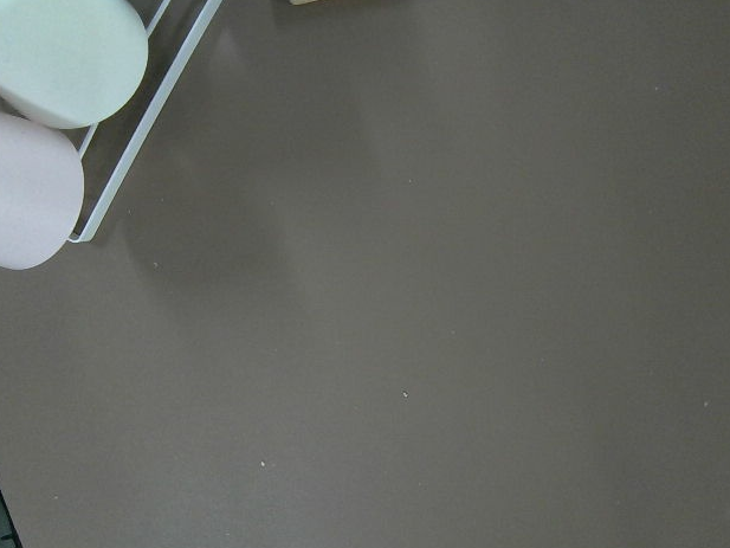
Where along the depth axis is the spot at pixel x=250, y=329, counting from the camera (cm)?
36.5
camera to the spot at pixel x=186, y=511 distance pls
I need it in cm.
38.4
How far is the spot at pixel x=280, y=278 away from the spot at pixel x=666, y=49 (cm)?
27.5
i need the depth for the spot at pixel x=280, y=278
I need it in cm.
36.0
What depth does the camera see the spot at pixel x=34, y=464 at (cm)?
38.5
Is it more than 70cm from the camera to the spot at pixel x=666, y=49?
Nope.
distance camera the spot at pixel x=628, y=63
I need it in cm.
33.2
